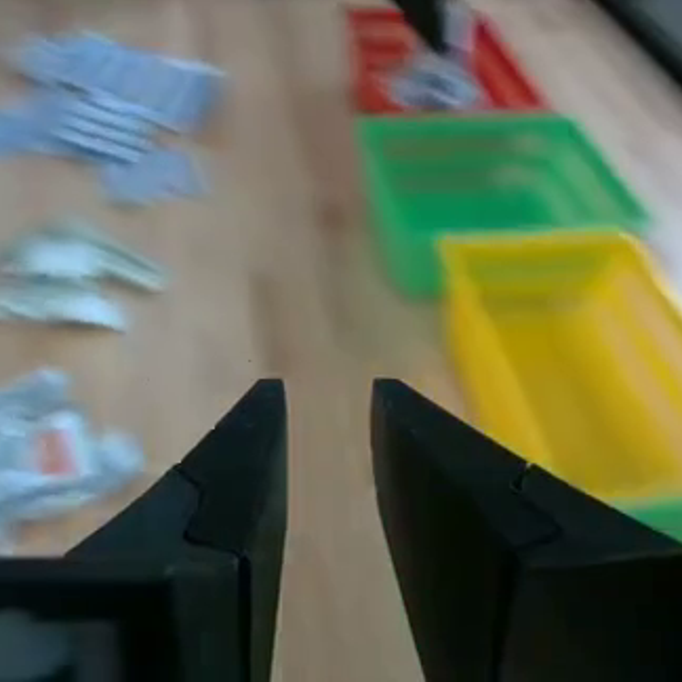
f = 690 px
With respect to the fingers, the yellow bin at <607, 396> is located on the right.
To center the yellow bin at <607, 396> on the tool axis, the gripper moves 16.7 centimeters right and 12.6 centimeters down.
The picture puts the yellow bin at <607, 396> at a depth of 37.1 centimeters.
